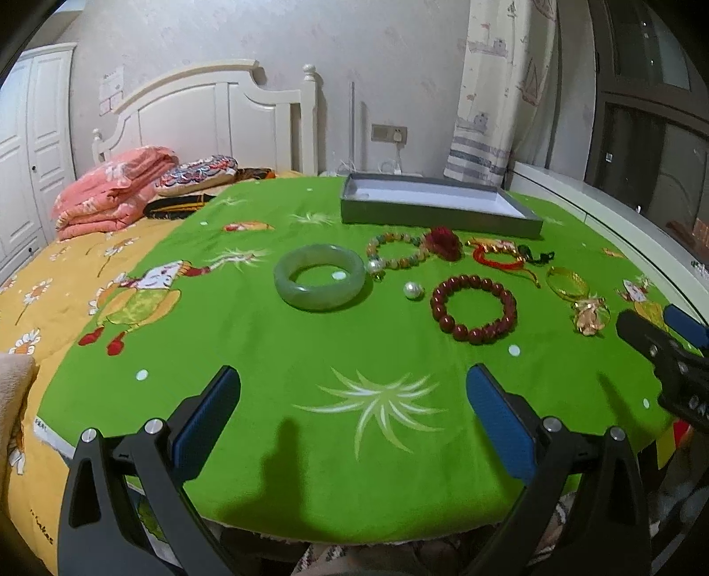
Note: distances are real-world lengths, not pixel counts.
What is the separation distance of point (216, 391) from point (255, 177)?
115.7 cm

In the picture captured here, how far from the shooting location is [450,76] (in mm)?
966

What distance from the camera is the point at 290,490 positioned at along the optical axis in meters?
0.103

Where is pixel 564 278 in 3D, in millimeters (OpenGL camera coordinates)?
(251, 16, -255)

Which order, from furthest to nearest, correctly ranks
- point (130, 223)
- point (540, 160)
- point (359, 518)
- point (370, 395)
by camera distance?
point (130, 223), point (540, 160), point (370, 395), point (359, 518)

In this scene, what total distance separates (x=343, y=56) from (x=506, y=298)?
4.383 ft

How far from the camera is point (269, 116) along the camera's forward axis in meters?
1.072

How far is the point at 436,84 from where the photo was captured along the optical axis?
3.290 ft

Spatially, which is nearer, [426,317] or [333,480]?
[333,480]

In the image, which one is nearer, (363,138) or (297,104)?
(297,104)

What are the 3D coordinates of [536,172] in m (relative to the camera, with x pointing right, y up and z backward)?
(0.546, 0.356, -0.624)

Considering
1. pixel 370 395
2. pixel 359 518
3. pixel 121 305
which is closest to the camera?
pixel 359 518

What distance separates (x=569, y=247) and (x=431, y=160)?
3.586ft

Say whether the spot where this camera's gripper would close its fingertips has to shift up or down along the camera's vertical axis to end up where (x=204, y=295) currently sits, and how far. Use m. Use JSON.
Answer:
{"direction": "up", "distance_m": 0.031}

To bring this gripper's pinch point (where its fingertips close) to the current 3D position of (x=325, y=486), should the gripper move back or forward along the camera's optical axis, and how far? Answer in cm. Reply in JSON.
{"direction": "back", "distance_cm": 2.4}

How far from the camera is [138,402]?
5.03 inches

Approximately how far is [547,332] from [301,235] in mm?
275

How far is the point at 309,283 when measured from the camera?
237 mm

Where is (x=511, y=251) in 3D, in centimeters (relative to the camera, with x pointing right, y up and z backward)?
(19.2, 4.8, -29.1)

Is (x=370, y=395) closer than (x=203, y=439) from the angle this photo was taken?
No

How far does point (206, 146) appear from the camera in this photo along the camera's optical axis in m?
1.142

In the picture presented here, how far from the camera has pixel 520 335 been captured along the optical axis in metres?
0.186

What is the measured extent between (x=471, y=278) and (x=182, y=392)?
248mm

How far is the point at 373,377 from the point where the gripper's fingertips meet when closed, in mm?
37

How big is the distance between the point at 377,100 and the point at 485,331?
4.244 feet

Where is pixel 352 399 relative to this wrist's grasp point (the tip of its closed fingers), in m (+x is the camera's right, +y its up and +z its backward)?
(-0.001, -0.027, -0.017)

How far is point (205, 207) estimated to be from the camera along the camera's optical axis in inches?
16.60
